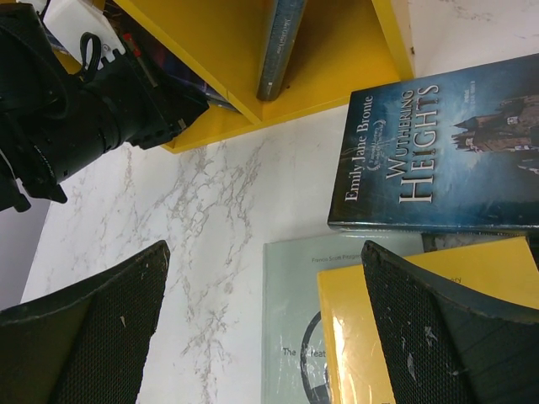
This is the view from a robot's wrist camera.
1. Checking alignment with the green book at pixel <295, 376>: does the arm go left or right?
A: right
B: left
A
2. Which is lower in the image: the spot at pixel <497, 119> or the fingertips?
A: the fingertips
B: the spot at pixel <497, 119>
A
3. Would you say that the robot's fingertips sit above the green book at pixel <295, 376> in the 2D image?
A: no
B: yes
B
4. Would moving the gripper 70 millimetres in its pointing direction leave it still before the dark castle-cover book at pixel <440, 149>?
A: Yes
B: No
A
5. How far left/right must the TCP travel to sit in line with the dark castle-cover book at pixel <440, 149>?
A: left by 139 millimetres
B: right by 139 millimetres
B
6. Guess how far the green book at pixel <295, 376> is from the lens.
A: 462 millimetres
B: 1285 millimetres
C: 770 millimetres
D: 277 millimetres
D
